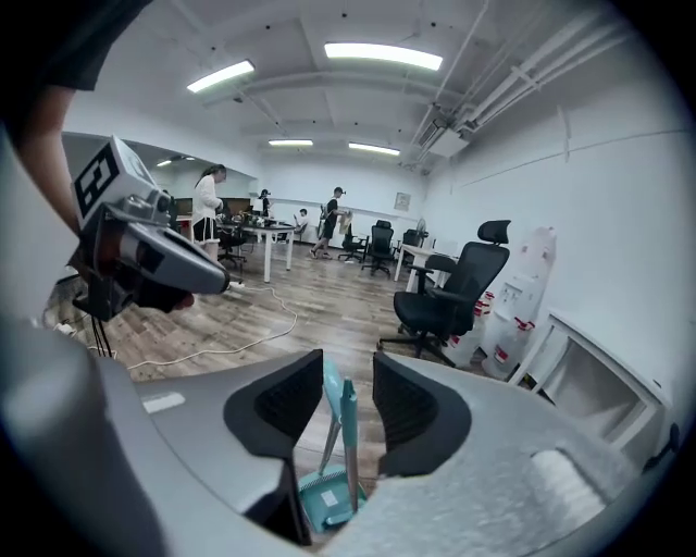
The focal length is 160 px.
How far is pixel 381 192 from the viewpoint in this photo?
4682 mm

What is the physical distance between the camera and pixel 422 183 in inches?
174.76

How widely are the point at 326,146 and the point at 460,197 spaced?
3864mm

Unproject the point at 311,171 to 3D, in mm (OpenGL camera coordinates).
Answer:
(-1123, 3277, -4684)

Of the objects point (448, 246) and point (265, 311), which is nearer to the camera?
point (265, 311)

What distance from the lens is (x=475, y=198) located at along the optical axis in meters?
2.13

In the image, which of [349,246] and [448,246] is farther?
[349,246]

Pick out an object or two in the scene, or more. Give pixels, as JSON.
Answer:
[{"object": "dustpan", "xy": [324, 504]}]

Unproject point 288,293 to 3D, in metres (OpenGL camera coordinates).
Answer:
(-0.727, -0.239, -1.983)

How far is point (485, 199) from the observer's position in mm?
1893

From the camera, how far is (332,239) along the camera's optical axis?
208.32 inches

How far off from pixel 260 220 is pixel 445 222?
3493mm

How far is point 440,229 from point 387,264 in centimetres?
164.3

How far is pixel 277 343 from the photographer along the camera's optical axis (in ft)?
3.81

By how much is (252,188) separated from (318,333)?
233.36 inches

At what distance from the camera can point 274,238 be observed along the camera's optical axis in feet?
16.65

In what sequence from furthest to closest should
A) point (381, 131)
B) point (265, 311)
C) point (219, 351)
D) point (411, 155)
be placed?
point (411, 155)
point (381, 131)
point (265, 311)
point (219, 351)

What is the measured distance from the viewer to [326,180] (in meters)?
4.73
